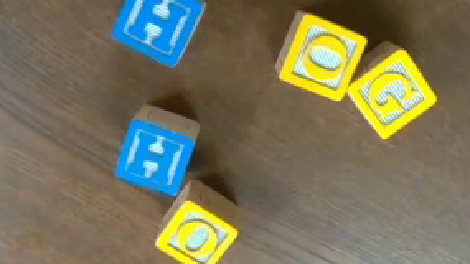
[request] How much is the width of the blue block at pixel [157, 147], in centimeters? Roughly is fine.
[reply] approx. 3 cm
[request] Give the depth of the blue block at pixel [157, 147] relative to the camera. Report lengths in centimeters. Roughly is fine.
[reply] approx. 24 cm
